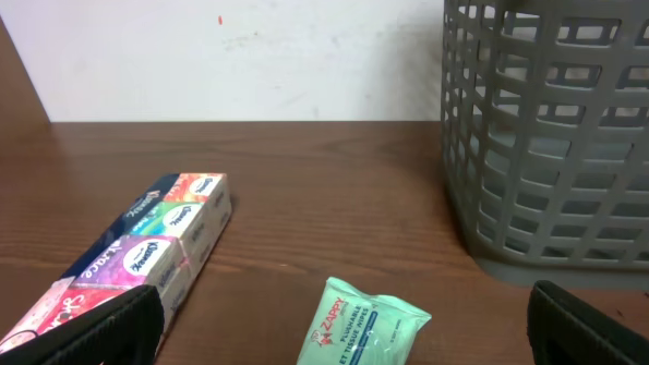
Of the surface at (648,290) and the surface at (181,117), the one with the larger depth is the surface at (181,117).
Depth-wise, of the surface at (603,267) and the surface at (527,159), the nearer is the surface at (527,159).
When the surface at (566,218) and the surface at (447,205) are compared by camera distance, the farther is the surface at (447,205).
